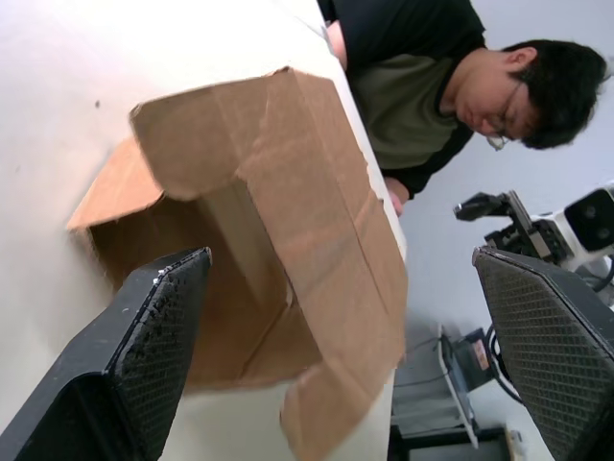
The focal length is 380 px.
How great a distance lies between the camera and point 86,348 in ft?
0.19

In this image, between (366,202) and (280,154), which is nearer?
(280,154)

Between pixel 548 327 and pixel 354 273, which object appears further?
pixel 354 273

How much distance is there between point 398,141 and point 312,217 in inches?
34.41

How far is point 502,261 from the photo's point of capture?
87mm

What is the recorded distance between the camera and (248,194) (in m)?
0.09

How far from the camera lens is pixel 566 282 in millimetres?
72

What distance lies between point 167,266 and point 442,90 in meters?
0.94

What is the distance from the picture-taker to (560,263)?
0.29m

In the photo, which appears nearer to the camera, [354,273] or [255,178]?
[255,178]

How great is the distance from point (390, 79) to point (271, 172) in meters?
0.84

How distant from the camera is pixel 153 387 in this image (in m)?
0.07

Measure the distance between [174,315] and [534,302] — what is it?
72 mm

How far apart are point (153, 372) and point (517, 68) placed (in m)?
0.94

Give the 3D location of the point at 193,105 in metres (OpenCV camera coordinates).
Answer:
(-0.026, -0.029, 0.087)

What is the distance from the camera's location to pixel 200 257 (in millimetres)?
92

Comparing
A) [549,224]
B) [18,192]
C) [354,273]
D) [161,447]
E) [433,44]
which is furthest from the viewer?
[433,44]

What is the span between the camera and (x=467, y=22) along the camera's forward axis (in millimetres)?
829

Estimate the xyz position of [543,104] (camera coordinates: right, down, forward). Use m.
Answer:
(0.488, -0.258, 0.769)

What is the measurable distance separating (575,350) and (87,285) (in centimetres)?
11.4

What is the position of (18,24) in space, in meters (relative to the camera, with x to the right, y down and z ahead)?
(-0.087, -0.062, 0.113)

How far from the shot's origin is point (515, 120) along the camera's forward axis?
804 mm

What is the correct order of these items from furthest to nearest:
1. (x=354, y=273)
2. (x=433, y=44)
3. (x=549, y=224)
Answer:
(x=433, y=44) > (x=549, y=224) > (x=354, y=273)
